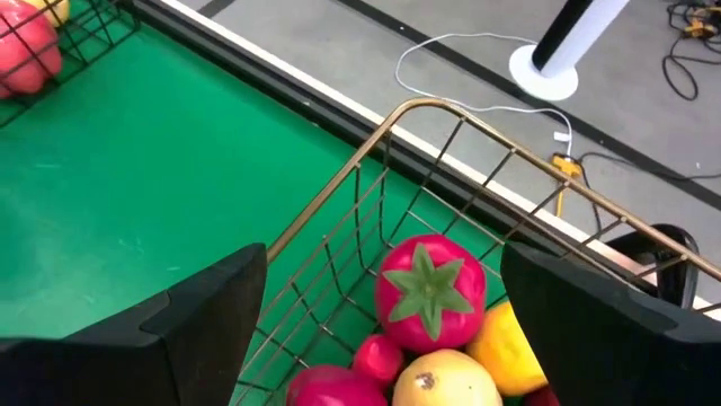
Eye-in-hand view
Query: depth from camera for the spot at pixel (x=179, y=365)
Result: 6.3 cm.
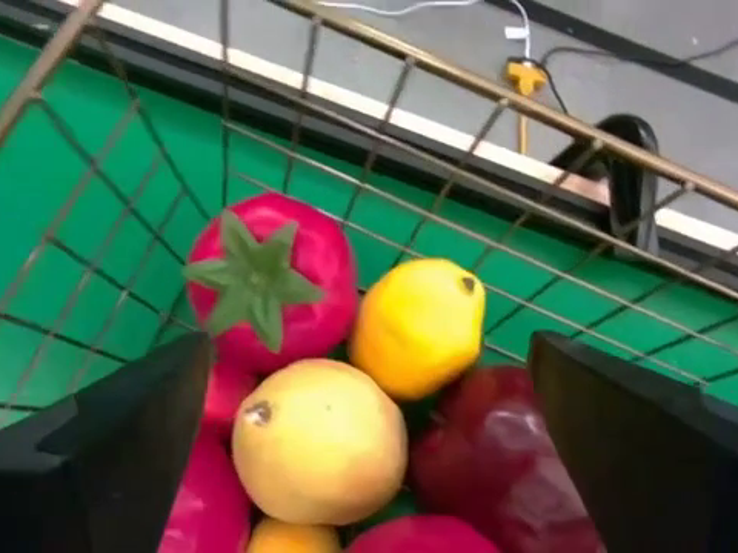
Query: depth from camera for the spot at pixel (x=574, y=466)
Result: 9.4 cm.
